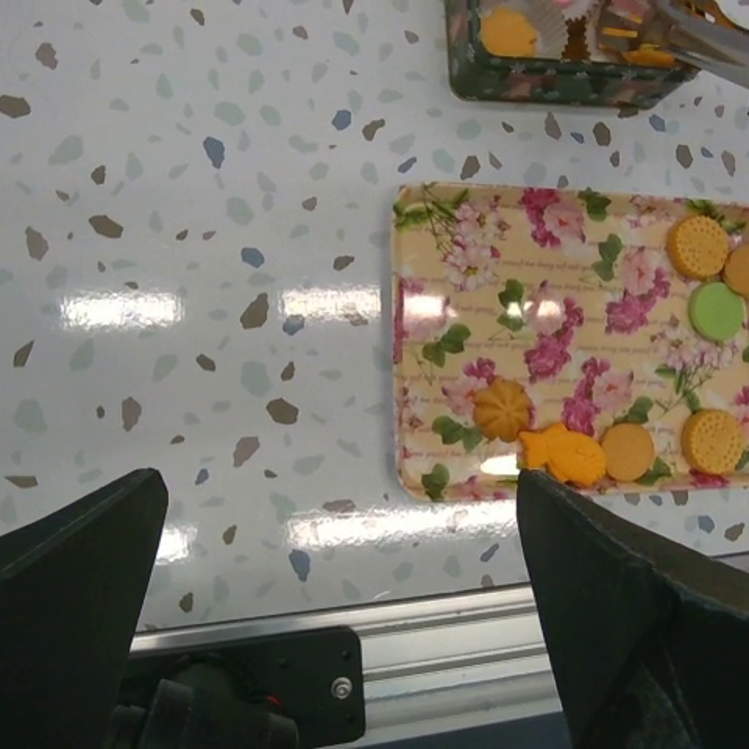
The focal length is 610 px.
If you read the photo like a line of Hebrew text, does the tray near x=551, y=289 come after or before the middle?
Answer:
Before
If the orange cookie near x=696, y=241 were slid left in the camera's view with the gripper held still, would the two get closer?
Answer:
Yes
If this image were displayed normally, would the orange cookie near x=696, y=241 show up on the right or left half?
Answer:
Right
